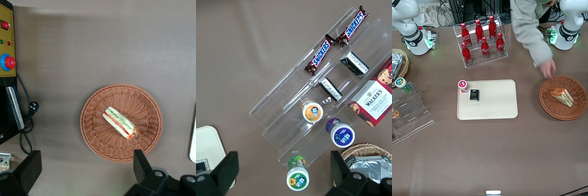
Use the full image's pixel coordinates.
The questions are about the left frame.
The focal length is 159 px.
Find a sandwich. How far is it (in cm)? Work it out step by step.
Location: (120, 122)
Edge pixels: (106, 109), (134, 136)
Span in the image = sqrt((134 - 106)**2 + (136 - 109)**2) = 39 px
Physical span ~ 14.3 cm
Depth = focal length * physical span / span in the image = 159 * 14.3 / 39 = 58.3 cm
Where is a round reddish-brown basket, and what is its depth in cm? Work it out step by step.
Location: (97, 139)
Edge pixels: (83, 138), (158, 106)
Span in the image = sqrt((158 - 83)**2 + (138 - 106)**2) = 82 px
Physical span ~ 29.3 cm
Depth = focal length * physical span / span in the image = 159 * 29.3 / 82 = 56.8 cm
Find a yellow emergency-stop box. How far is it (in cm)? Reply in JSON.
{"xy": [5, 49], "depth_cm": 53.5}
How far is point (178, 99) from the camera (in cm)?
59.6
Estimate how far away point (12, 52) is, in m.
0.570
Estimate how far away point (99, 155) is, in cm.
59.0
